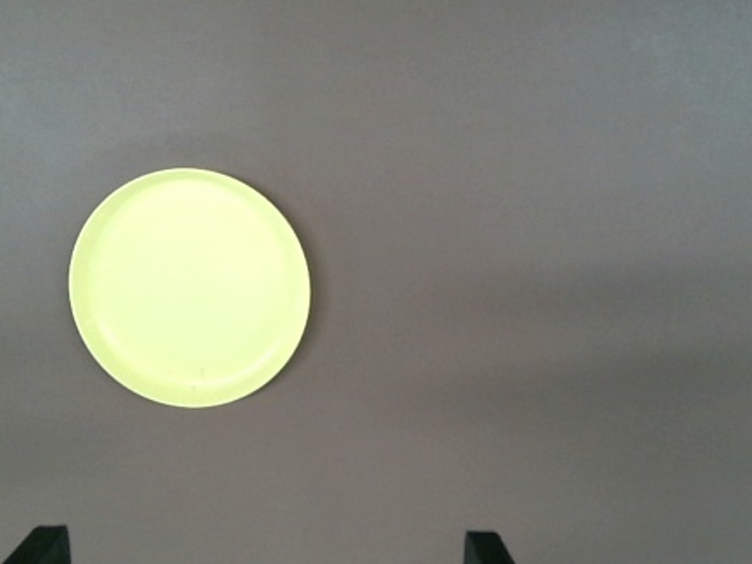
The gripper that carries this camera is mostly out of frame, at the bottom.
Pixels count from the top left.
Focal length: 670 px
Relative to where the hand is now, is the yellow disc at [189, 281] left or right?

Going by the photo, left.

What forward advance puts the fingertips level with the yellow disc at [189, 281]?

37.2 cm more.

